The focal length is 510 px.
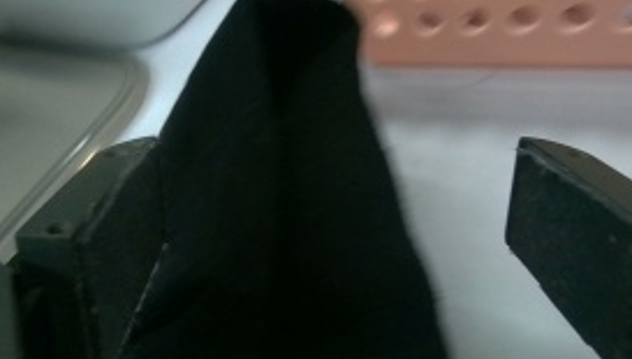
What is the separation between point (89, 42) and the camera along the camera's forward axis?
26.2 cm

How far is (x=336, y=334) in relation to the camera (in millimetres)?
107

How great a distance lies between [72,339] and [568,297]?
7.5 centimetres

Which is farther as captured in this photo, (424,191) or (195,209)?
(424,191)

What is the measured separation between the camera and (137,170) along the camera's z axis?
0.085 metres

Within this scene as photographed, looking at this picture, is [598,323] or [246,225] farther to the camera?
[246,225]

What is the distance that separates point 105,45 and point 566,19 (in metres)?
0.215

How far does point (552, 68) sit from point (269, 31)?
0.105 meters

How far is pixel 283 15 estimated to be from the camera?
4.85 inches

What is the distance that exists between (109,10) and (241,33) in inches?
5.81

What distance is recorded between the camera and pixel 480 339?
0.412 feet

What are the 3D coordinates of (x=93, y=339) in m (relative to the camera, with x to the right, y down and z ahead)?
(-0.030, 0.022, 0.069)

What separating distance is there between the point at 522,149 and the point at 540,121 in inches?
2.92

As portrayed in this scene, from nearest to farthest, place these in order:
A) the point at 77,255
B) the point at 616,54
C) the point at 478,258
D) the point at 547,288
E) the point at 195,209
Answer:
the point at 77,255 → the point at 547,288 → the point at 195,209 → the point at 478,258 → the point at 616,54

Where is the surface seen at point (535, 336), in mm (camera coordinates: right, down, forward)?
(51, 37, 123)

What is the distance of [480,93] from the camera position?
17.5 centimetres

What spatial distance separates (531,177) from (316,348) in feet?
0.178

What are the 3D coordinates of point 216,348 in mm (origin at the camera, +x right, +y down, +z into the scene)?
(-20, 34, 103)

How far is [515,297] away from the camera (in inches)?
5.10

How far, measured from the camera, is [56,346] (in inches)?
2.67

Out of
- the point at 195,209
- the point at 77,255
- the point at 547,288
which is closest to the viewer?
the point at 77,255

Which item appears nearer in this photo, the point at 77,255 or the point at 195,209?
the point at 77,255

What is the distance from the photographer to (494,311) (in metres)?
0.129
